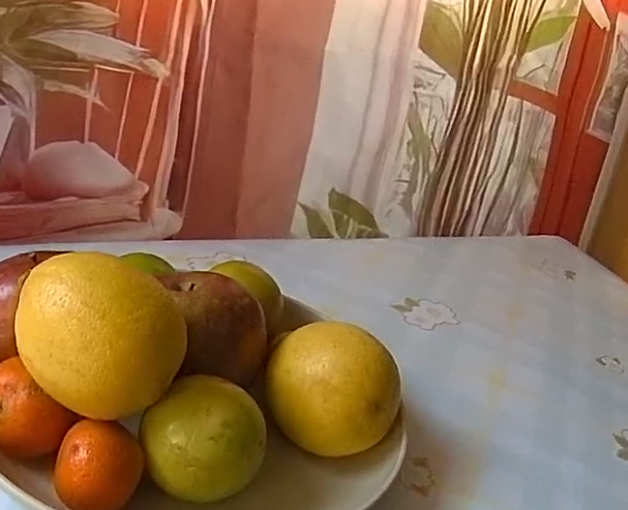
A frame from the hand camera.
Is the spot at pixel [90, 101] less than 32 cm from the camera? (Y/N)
N.
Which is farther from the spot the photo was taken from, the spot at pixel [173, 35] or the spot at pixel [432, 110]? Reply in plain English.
Of the pair the spot at pixel [173, 35] and the spot at pixel [432, 110], the one farther out is the spot at pixel [432, 110].
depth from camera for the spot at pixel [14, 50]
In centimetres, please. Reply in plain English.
The spot at pixel [14, 50] lies at roughly 44.4 cm from the camera.
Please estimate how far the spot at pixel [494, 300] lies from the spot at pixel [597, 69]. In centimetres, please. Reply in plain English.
Going straight from the spot at pixel [494, 300] to the spot at pixel [597, 69] covers 34.8 cm.
